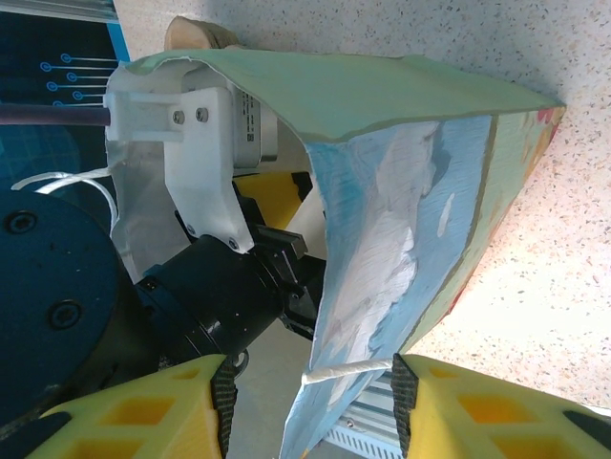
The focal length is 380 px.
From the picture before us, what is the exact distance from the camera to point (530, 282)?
1.027 feet

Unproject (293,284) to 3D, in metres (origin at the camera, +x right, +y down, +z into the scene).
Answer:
(-0.006, 0.022, 0.163)

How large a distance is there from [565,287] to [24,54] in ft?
2.969

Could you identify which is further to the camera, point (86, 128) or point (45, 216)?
point (86, 128)

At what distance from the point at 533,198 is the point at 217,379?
300 mm

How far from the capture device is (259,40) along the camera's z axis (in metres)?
0.466

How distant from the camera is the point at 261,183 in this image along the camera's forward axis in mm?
238

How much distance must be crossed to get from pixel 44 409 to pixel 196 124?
0.379ft

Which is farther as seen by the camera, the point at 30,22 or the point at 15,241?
the point at 30,22

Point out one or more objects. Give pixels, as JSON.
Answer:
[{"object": "white cord handle", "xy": [348, 367]}]

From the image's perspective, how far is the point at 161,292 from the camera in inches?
6.12

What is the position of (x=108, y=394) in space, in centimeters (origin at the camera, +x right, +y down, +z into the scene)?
(-3.8, 3.1, 7.0)

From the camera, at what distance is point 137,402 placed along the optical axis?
0.235ft

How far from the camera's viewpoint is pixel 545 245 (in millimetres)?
298

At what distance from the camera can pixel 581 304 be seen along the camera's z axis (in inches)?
11.41

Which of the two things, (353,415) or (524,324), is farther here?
(353,415)

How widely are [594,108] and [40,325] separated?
32.7 cm

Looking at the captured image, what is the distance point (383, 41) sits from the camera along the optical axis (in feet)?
1.150
